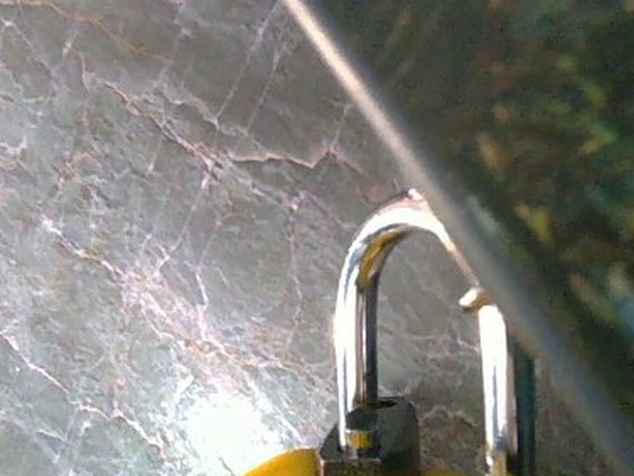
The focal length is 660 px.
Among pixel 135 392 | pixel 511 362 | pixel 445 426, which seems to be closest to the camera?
pixel 511 362

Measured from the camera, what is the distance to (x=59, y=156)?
138mm

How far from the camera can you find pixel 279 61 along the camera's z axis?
0.390ft

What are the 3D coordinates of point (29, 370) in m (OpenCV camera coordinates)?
(-0.059, 0.027, 0.140)

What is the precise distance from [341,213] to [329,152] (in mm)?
11

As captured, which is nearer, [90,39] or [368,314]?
[368,314]

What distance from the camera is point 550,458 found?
99 mm

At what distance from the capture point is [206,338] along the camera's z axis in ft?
0.406

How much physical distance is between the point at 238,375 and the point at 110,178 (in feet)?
0.152

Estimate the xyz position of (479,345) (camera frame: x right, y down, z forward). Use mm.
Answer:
(26, 17, 104)

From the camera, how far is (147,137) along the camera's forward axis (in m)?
0.129

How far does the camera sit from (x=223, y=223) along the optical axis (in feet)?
0.403

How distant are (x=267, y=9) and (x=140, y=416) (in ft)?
0.261

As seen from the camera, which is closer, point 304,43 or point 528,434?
point 528,434

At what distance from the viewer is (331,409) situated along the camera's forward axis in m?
0.114

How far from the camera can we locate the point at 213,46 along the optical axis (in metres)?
0.124
